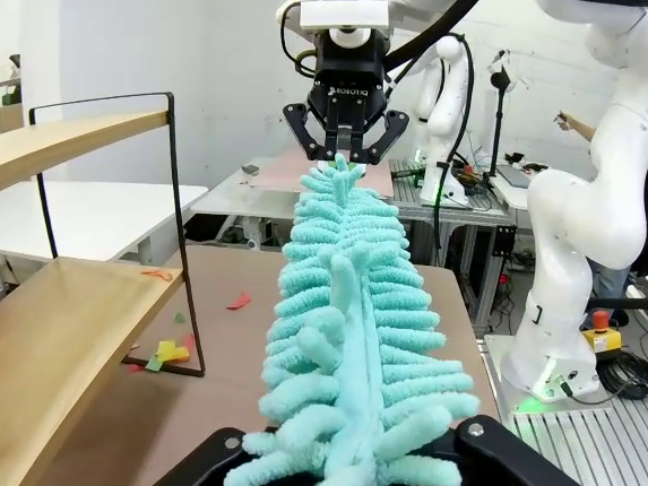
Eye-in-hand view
Q: How far is pixel 86,33 from me, looking through this camera?
A: 4.9 ft
Q: From the viewpoint of this shot, is pixel 113,407 under 2 ft away? Reply YES or NO.
A: YES
Q: Compare pixel 34,79 with pixel 530,19: which one is closer to the camera?
A: pixel 34,79
Q: Any idea how far pixel 34,79 is from pixel 86,33?
A: 1.1 ft
Q: Which is further off, pixel 216,159 or pixel 459,135?
A: pixel 216,159
Q: What's the camera depth reading for pixel 504,304?
A: 7.7 ft
Q: Pixel 113,407 is how far from pixel 216,159?
A: 10.2 ft
Q: How far is pixel 504,304 away from pixel 459,135?
A: 4.0 ft
